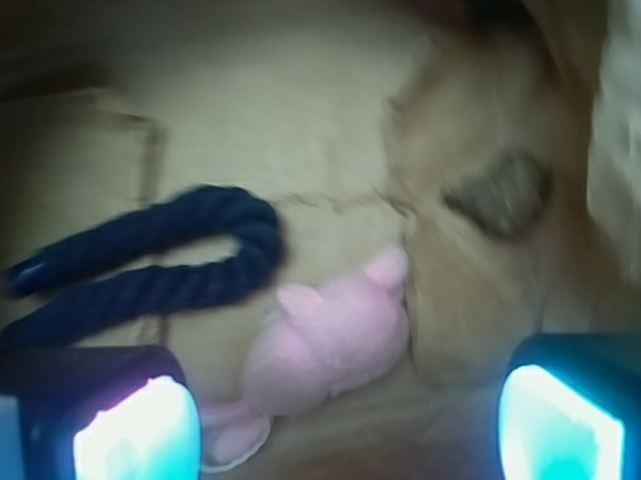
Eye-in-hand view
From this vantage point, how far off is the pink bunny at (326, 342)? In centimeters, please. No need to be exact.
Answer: From the viewpoint of this photo, the pink bunny at (326, 342) is 14 centimeters away.
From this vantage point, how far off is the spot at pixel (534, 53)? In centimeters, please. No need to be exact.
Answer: From the viewpoint of this photo, the spot at pixel (534, 53) is 16 centimeters away.
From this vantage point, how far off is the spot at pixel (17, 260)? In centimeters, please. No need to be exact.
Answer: From the viewpoint of this photo, the spot at pixel (17, 260) is 17 centimeters away.
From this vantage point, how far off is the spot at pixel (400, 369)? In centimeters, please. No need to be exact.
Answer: From the viewpoint of this photo, the spot at pixel (400, 369) is 17 centimeters away.
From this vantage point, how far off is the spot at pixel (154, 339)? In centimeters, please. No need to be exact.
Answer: From the viewpoint of this photo, the spot at pixel (154, 339) is 17 centimeters away.
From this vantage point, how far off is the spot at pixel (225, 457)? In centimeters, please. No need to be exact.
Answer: From the viewpoint of this photo, the spot at pixel (225, 457) is 16 centimeters away.
